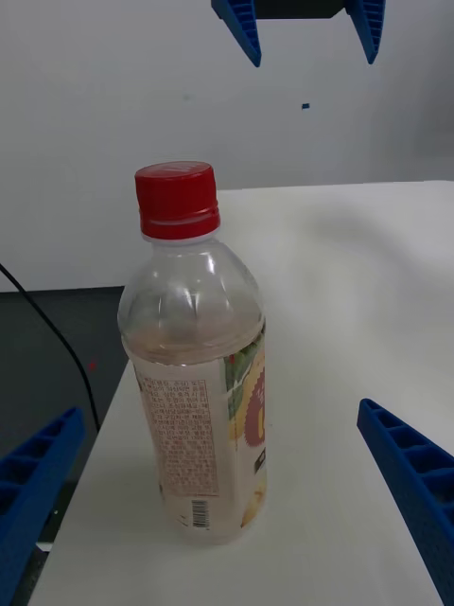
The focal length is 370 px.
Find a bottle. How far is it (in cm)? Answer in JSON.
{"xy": [194, 331], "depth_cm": 14.7}
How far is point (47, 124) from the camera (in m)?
1.54
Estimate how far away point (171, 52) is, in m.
1.42
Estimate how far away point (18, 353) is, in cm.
165.5
